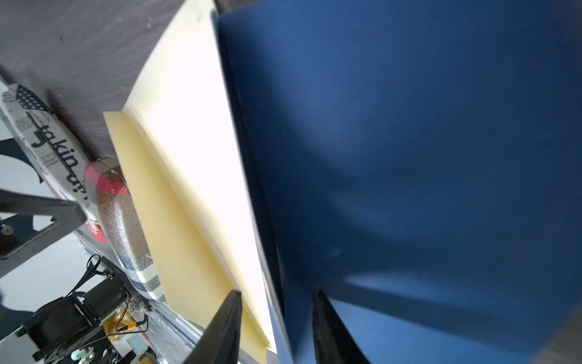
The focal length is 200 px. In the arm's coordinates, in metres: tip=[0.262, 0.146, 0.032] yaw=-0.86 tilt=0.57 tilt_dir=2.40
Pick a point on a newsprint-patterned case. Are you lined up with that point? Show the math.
Newsprint-patterned case: at (47, 147)
Spot straight below the gripper: (299, 271)
Gap right in the image ≈ -0.255 m
Gap up in the image ≈ 0.021 m
Image right, in the arm's axes = (cos(yaw), sin(yaw)) = (cos(-0.86), sin(-0.86)) = (0.652, -0.758)
Image up, in the arm's axes = (-sin(yaw), cos(yaw)) = (0.758, 0.652)
Move = gap right * image right + gap up * image up = -0.255 * (0.652, -0.758) + 0.021 * (0.758, 0.652) = (-0.150, 0.207) m
New position = tip + move = (0.262, 0.146) + (-0.150, 0.207) = (0.112, 0.353) m
Length of the move = sqrt((-0.150)^2 + 0.207^2) = 0.256 m
Lined up (within 0.02 m)? 0.256 >= 0.02, so no
